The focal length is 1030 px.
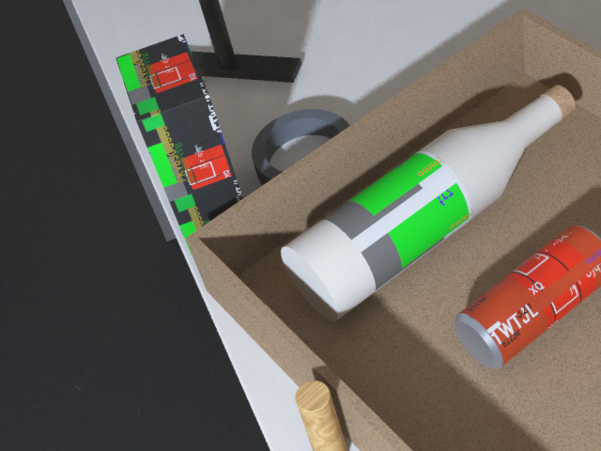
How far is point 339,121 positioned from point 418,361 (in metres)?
0.28

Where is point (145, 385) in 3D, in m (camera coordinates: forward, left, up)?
(1.619, 0.244, -0.252)

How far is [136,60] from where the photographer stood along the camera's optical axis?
88.6 centimetres

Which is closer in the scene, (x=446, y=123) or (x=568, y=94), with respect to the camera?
(x=568, y=94)

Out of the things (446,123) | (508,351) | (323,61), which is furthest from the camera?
(323,61)

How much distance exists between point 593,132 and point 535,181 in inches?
3.18

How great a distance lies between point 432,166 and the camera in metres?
0.87

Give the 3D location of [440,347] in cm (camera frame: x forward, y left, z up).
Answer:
(84.3, -11.5, -10.0)

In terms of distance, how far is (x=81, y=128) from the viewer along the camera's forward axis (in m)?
2.06

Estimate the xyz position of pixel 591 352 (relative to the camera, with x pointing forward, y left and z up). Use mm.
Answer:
(814, -230, -101)

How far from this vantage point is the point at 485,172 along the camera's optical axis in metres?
0.88

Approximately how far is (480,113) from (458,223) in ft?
0.57

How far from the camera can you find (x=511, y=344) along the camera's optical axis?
2.590 ft

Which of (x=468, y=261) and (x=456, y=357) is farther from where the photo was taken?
(x=468, y=261)

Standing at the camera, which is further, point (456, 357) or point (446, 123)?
point (446, 123)

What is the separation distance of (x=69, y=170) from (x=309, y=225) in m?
1.13

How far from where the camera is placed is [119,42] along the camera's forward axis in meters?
1.20

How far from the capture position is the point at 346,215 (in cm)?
85.4

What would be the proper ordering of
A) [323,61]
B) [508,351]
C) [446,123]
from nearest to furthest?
1. [508,351]
2. [446,123]
3. [323,61]

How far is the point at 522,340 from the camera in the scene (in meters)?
0.80

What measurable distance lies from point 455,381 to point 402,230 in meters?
0.13

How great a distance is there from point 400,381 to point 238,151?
0.33m

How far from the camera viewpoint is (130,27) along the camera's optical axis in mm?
1215
